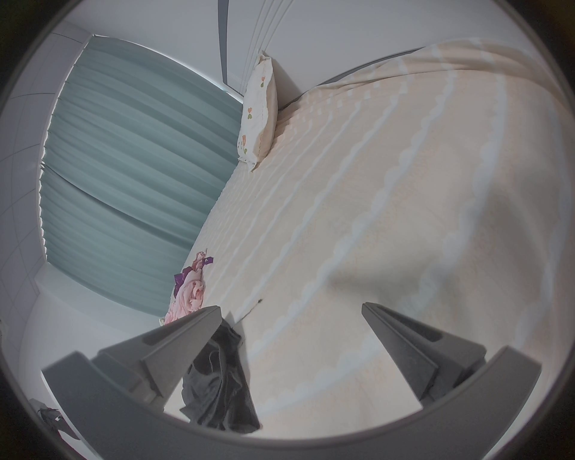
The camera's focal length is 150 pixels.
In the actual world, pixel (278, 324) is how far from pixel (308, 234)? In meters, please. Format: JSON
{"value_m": 0.116}
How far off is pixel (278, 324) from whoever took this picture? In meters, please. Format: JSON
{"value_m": 0.167}
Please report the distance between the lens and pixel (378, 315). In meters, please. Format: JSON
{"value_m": 0.069}
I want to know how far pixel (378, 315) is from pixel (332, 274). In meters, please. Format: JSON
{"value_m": 0.074}
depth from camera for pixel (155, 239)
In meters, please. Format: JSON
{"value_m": 1.455}
